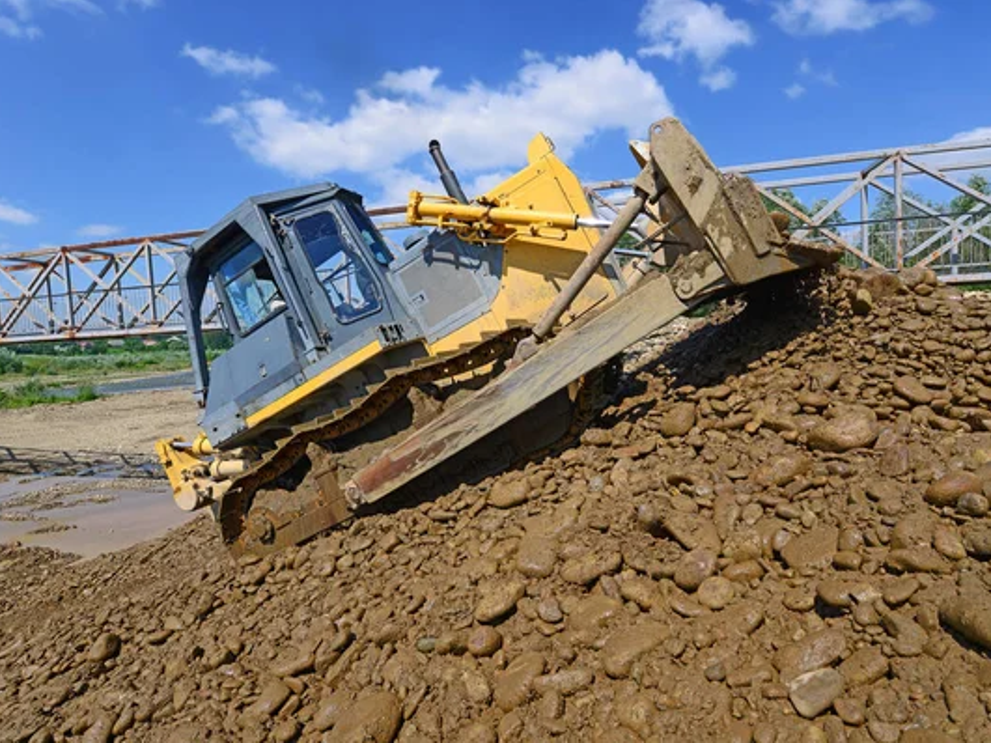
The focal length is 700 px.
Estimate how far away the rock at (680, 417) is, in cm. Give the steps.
Edge pixels: (661, 420), (696, 420)
True size ≈ 22.2 cm
Size in pixels = 696 − 661 = 35 px
Distance = focal length × true size ÷ size in pixels = 700 × 22.2 ÷ 35 = 444.0 cm
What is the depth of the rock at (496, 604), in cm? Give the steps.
Edge pixels: (474, 618), (525, 584)
True size ≈ 30.1 cm
Size in pixels = √((525 − 474)² + (618 − 584)²) = 61 px
Distance = focal length × true size ÷ size in pixels = 700 × 30.1 ÷ 61 = 345.4 cm
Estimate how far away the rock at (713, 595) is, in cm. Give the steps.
Edge pixels: (696, 592), (734, 592)
True size ≈ 17.0 cm
Size in pixels = 734 − 696 = 38 px
Distance = focal length × true size ÷ size in pixels = 700 × 17.0 ÷ 38 = 313.2 cm
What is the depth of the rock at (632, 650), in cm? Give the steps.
Edge pixels: (607, 675), (662, 624)
True size ≈ 32.1 cm
Size in pixels = √((662 − 607)² + (675 − 624)²) = 75 px
Distance = focal length × true size ÷ size in pixels = 700 × 32.1 ÷ 75 = 299.6 cm
